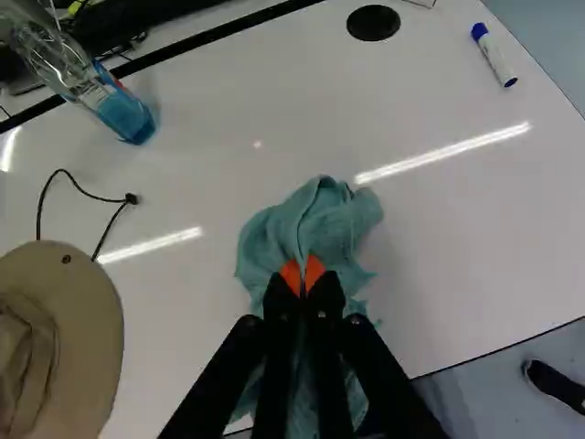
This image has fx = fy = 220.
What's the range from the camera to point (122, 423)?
~24.8 centimetres
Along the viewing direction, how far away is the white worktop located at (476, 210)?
~26.6 centimetres
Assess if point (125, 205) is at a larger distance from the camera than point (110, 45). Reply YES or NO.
NO
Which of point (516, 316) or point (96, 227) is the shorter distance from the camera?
point (516, 316)
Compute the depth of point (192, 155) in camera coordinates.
~34.0 centimetres
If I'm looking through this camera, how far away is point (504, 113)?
~29.5 centimetres
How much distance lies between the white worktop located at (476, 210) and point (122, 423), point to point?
~49.6 centimetres
